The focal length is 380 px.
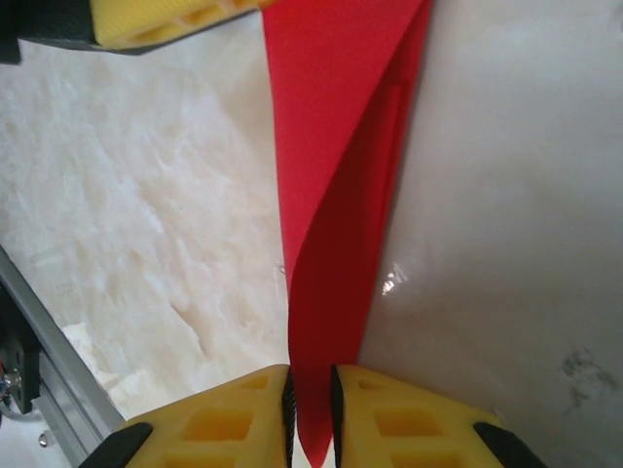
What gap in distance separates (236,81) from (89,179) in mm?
110

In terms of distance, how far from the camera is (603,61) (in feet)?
0.190

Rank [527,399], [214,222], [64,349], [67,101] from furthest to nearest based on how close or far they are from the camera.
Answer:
[64,349] → [67,101] → [214,222] → [527,399]

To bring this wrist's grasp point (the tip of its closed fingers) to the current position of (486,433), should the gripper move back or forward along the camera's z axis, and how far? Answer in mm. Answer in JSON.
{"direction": "back", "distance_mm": 34}

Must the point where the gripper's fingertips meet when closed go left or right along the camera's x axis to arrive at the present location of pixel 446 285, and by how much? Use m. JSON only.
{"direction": "right", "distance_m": 0.027}

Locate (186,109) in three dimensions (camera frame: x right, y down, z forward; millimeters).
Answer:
(-41, -42, 124)

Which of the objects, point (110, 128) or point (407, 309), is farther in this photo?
point (110, 128)

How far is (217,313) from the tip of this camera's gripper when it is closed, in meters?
0.049

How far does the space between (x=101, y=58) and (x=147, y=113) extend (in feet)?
0.133

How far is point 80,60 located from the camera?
167 millimetres

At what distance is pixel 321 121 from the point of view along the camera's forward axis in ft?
0.285

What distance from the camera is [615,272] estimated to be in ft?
0.198

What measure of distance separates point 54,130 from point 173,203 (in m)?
0.113

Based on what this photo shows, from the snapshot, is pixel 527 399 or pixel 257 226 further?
pixel 257 226

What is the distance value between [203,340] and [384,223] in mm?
85

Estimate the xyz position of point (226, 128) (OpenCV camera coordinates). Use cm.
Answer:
(-2.5, -3.3, 11.3)

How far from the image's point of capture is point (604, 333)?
0.062 metres

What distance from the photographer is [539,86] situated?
63 millimetres

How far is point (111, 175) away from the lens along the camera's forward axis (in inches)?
6.42

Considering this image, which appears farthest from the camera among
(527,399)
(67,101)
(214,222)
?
(67,101)

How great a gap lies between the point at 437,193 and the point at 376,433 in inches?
1.80

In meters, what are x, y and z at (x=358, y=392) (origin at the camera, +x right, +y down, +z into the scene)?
(0.009, 0.030, 0.075)

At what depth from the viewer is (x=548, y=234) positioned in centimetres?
6.6

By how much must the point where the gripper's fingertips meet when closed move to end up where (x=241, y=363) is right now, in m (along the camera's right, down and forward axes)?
(-0.023, 0.005, 0.031)

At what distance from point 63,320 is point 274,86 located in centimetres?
21.1

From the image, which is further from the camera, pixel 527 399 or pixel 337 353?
pixel 337 353

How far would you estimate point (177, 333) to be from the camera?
14.7cm
